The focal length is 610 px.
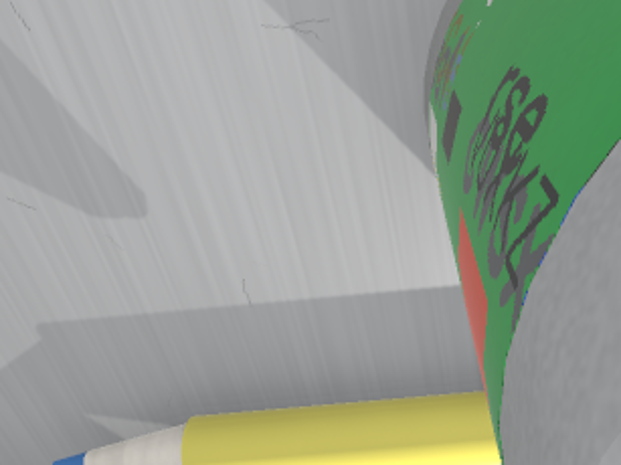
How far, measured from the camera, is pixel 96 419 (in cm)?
15.4

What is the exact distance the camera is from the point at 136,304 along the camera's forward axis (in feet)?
0.453

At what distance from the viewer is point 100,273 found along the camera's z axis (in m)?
0.136

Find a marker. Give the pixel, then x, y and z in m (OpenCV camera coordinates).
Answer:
[306,443], at (0.000, 0.048, 0.132)

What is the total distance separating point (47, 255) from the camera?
135mm

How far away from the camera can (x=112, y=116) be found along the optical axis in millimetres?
121
